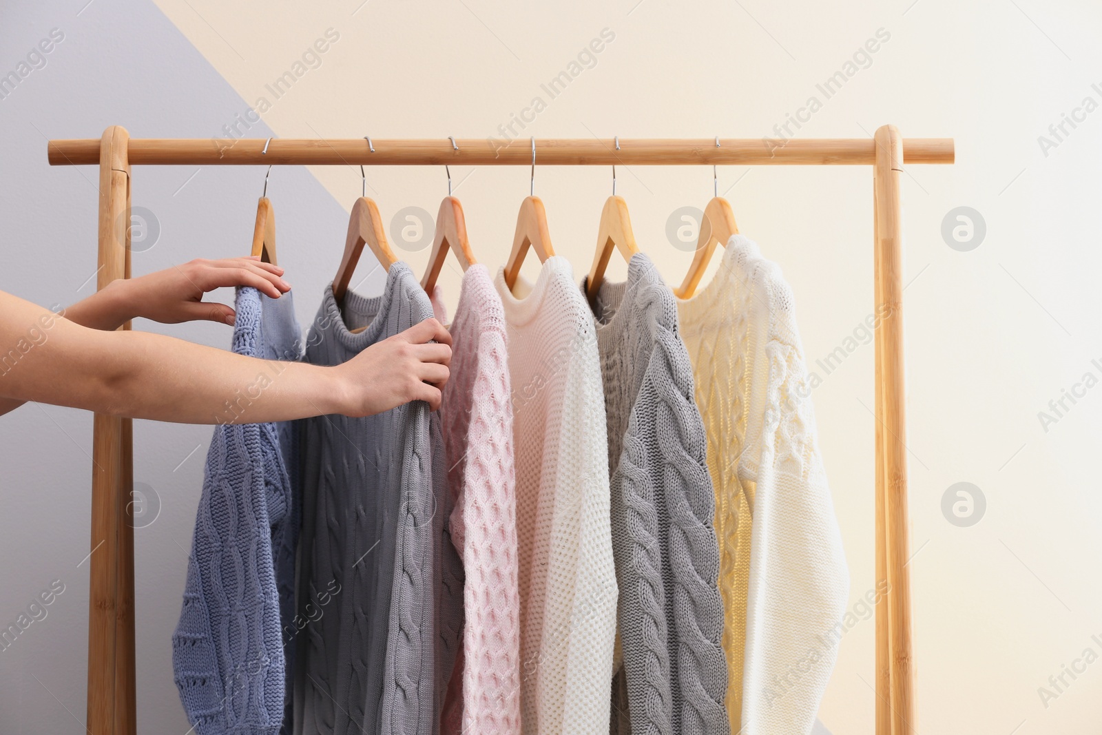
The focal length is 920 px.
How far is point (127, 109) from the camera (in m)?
1.783
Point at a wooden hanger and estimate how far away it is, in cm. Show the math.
Position in the image: (529, 231)
Opposite edges: (512, 290), (534, 139)
Apparent size = sqrt((534 - 512)**2 + (290 - 139)**2) = 153 px
True size ~ 21.6 cm
Distance = focal length * true size / apparent size = 920 * 21.6 / 153 = 129.9 cm
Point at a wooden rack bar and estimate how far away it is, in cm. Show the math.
Position in the image: (504, 151)
Opposite edges: (47, 151), (947, 151)
Apparent size = 947 - 47 = 900 px
True size ~ 130.7 cm
Distance = focal length * true size / apparent size = 920 * 130.7 / 900 = 133.6 cm
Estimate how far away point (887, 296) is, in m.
1.348
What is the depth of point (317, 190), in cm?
183.7
